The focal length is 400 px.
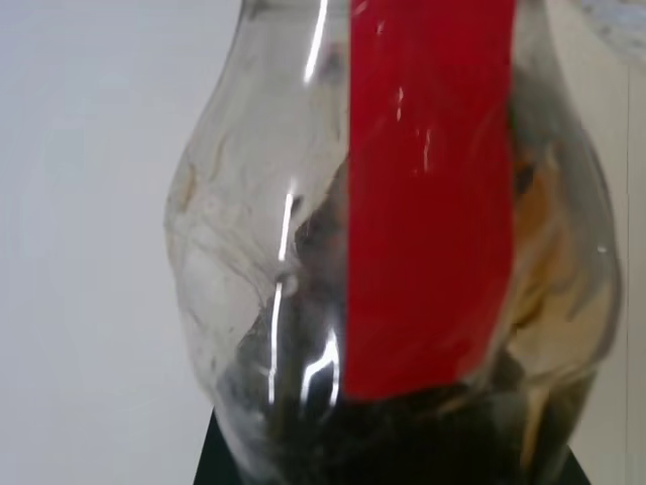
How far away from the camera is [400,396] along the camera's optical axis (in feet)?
0.201

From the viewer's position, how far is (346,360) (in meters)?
0.078

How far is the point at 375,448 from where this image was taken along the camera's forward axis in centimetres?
5.7

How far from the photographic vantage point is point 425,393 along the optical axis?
0.062m

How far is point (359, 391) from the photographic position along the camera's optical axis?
65mm

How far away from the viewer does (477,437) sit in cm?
5.8

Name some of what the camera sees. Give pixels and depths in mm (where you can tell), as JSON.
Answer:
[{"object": "dark drink", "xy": [404, 441], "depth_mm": 57}, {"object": "red label strip", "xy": [430, 192]}]

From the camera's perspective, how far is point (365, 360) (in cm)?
8.1

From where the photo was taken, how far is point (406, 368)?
7.9 centimetres

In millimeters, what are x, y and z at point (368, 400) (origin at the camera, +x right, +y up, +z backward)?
(7, -24, -62)

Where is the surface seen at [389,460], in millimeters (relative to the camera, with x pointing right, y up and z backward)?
(9, -31, -56)
